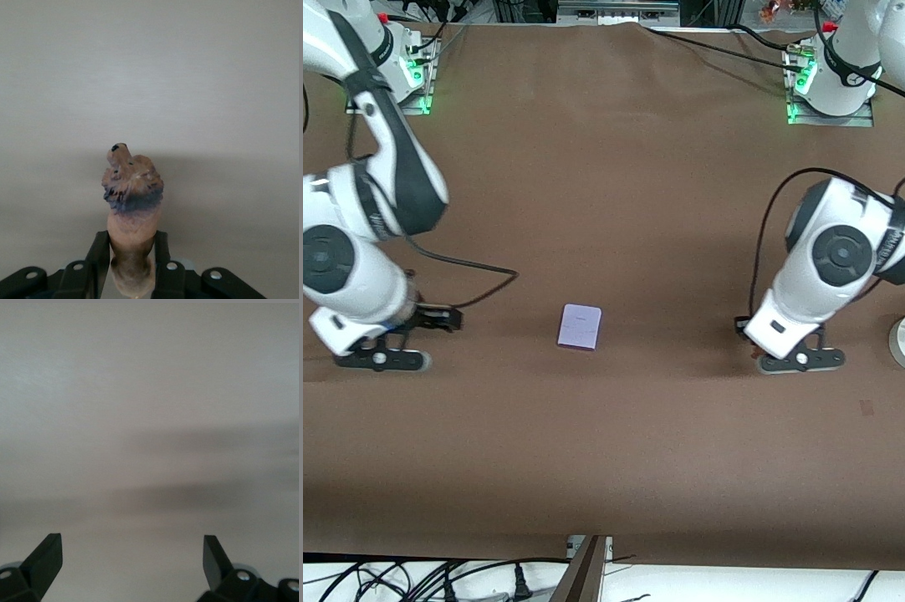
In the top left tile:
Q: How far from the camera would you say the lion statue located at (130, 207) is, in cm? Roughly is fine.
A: roughly 13 cm
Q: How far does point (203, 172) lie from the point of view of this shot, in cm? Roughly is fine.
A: roughly 28 cm
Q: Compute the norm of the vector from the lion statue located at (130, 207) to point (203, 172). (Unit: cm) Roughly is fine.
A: roughly 16 cm
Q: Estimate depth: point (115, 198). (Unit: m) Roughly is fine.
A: roughly 0.13 m
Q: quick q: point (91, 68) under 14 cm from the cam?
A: no
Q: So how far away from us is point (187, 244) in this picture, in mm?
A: roughly 286 mm
